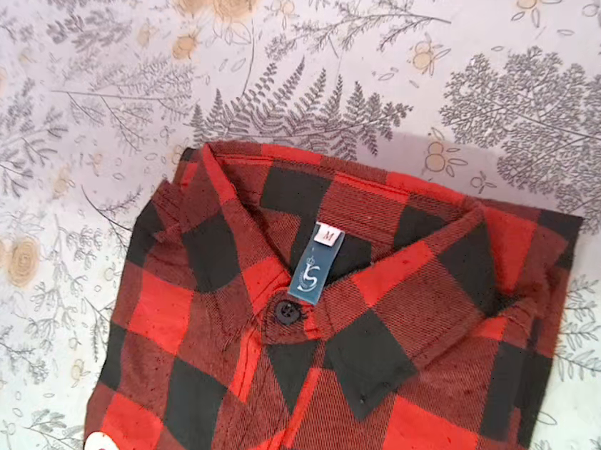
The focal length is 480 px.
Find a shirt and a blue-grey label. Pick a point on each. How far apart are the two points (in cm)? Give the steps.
Shirt: at (395, 380), depth ≈ 22.2 cm
Blue-grey label: at (310, 277), depth ≈ 23.1 cm
Gap across the image ≈ 5.9 cm
Depth gap = 23.1 - 22.2 = 0.9 cm
Straight-line distance = √(gap across the image² + depth gap²) = √(5.9² + 0.9²) = 6.0 cm
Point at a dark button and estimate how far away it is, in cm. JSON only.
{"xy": [285, 312], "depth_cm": 23.5}
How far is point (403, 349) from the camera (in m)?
0.22
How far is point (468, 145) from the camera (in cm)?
26.3
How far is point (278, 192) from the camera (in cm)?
25.6
